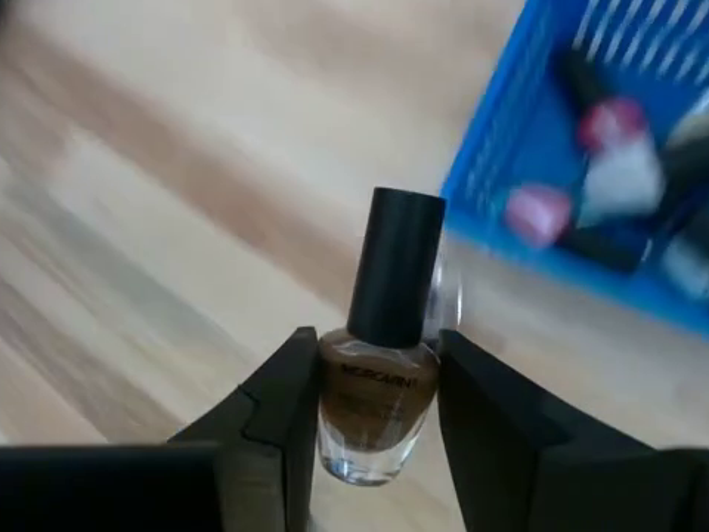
Q1. which is nearer, the black cap @ (395, 274) or the point at (271, 396)
A1. The point at (271, 396).

Q2. Now determine: the brown nail polish bottle @ (374, 399) or the point at (251, 220), which is farther from the camera?
A2. The point at (251, 220).

Q3. How far off is the point at (67, 58) from whoever took this picture, in centimetres?
A3. 28.8 centimeters.

Q4. The point at (383, 232): more than 4.6 centimeters from the lens or not? (yes/no)
A4. Yes.

Q5. Is it more than 70 centimeters from the camera to the point at (71, 82)? (yes/no)
A5. No.

Q6. The brown nail polish bottle @ (374, 399) to the black cap @ (395, 274), how far, in centimetres?
A6. 2.4 centimeters.

